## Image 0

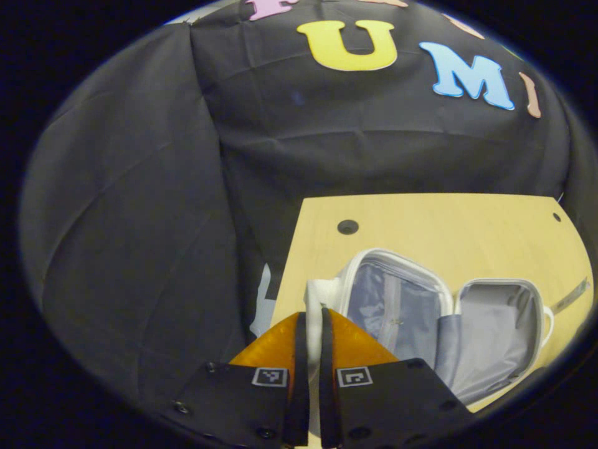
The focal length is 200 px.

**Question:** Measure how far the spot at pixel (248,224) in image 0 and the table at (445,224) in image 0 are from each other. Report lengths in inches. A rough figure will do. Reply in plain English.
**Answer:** 41 inches

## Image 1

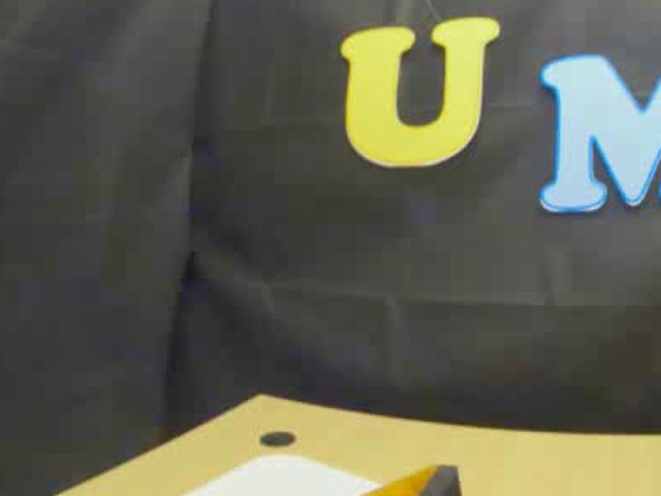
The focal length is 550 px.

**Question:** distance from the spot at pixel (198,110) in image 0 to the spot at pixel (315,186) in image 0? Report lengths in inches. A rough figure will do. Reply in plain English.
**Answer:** Estimated: 29 inches.

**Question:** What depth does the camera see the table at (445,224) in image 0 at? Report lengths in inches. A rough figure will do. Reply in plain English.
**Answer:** It's about 20 inches away.

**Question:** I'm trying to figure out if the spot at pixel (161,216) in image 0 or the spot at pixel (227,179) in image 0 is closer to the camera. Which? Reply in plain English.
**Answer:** The spot at pixel (161,216) in image 0 is closer to the camera.

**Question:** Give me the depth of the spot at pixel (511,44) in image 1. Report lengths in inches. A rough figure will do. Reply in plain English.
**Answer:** Around 30 inches.

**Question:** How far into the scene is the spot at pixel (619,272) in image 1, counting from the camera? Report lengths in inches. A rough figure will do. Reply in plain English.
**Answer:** 27 inches, roughly.

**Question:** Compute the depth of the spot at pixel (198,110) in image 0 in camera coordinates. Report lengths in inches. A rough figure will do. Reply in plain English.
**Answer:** Close to 28 inches.

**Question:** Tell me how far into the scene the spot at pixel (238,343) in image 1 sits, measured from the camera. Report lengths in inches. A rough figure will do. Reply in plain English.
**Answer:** The camera is 42 inches from the spot at pixel (238,343) in image 1.

